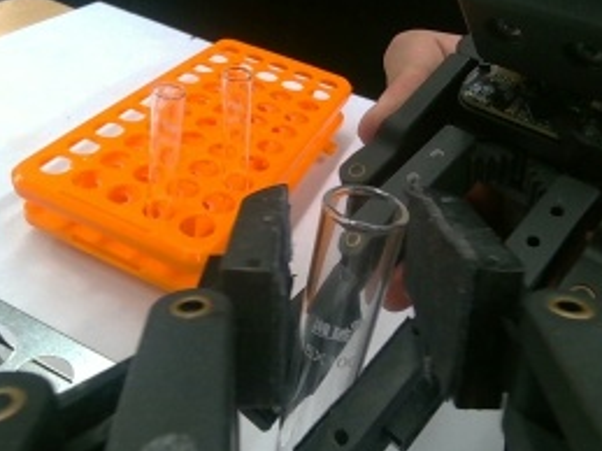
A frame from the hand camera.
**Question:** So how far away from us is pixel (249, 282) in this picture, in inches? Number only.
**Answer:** 2.9

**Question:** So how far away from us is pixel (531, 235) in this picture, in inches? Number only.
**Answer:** 4.4

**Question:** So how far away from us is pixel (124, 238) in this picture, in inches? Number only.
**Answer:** 9.9

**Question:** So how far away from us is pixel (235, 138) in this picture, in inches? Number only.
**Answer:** 10.5

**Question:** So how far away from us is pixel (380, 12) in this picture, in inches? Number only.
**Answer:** 40.2

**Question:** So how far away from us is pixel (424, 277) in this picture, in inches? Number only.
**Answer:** 3.4

